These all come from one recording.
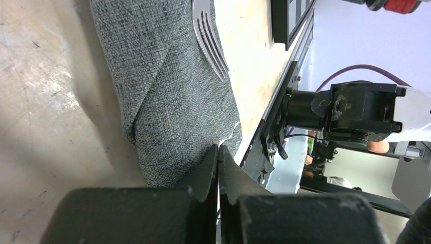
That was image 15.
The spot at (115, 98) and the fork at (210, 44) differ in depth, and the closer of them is the spot at (115, 98).
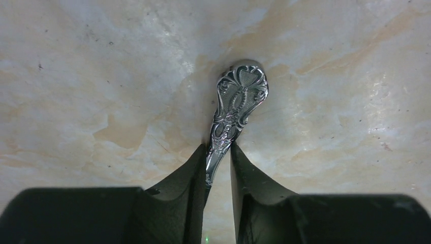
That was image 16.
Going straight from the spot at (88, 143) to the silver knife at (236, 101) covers 4.4 inches.
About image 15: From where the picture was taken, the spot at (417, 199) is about 29.4 inches away.
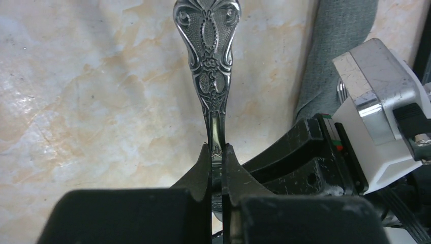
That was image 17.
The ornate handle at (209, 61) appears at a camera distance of 3.8 inches.
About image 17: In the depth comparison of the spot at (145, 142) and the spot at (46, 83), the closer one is the spot at (46, 83).
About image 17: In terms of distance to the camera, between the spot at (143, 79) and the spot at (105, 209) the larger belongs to the spot at (143, 79).
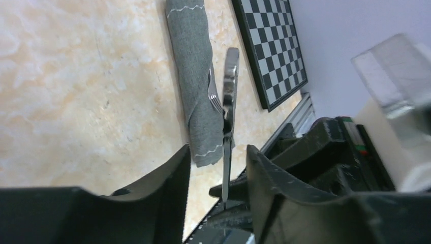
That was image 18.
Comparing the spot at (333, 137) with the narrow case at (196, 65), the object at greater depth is the narrow case at (196, 65).
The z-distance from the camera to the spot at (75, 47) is 9.7 inches.
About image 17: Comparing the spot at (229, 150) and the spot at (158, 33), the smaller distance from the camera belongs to the spot at (229, 150).
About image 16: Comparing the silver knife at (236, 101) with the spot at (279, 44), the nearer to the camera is the spot at (279, 44).
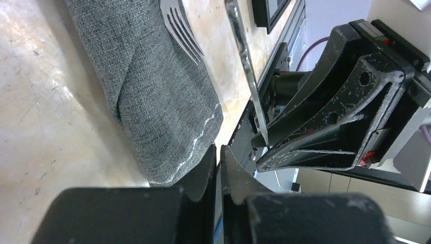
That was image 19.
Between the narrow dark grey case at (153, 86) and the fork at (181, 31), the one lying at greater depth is the fork.
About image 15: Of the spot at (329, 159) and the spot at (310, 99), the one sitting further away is the spot at (329, 159).
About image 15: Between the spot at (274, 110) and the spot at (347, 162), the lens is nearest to the spot at (274, 110).
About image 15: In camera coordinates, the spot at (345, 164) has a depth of 171.0 inches.
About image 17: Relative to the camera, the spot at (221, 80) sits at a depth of 4.0 inches.
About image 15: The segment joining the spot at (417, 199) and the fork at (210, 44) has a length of 38.1 inches.
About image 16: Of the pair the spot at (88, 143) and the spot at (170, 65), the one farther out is the spot at (88, 143).
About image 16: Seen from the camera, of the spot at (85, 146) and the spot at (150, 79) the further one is the spot at (85, 146).
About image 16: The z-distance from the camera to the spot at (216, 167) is 6.4 inches.
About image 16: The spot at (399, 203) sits 1.3 inches from the camera.
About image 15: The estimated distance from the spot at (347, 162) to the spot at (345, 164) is 2.5 inches.
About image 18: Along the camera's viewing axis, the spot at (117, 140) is 10.8 inches out.
